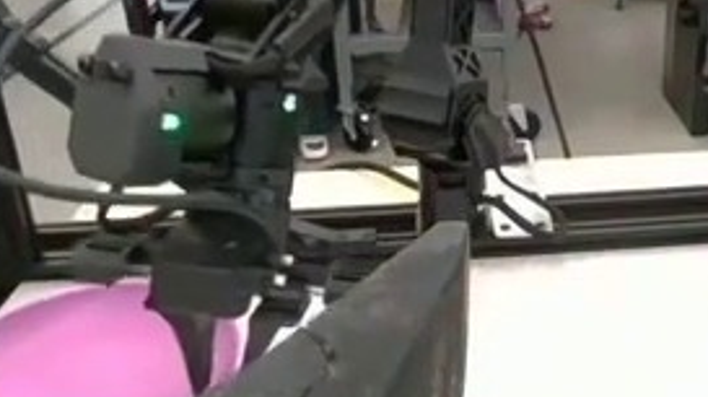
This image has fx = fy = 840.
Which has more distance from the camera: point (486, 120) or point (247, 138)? Point (486, 120).
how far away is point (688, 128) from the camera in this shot 2.715 m.
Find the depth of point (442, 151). 0.649 m.
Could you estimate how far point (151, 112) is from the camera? 0.431 m.
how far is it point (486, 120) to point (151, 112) 0.312 m.
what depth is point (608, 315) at 0.602 m.
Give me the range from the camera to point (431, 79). 0.634 m.
